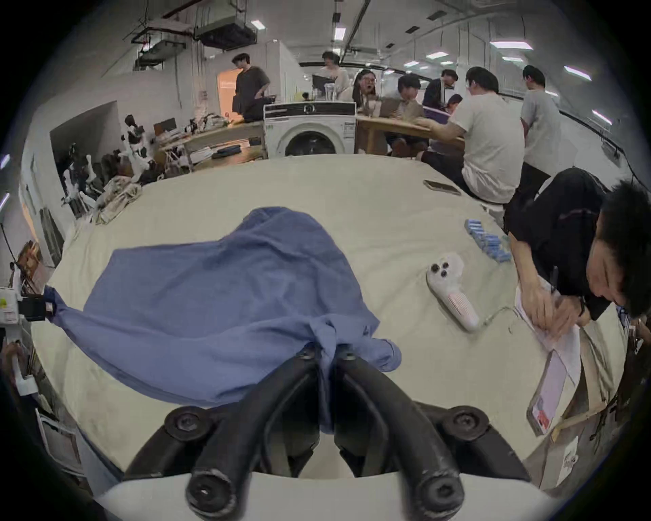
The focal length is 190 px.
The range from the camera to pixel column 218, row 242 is 348 mm.
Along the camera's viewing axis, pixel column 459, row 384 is 176 mm out.
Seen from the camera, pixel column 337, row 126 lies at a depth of 1027 mm.
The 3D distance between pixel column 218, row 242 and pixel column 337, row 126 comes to 1101 mm.
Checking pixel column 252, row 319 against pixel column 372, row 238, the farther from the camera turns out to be pixel column 372, row 238.
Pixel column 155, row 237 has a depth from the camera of 386 mm.
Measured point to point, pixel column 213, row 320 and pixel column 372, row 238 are 314 mm apart.
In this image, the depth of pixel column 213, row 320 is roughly 238 mm.
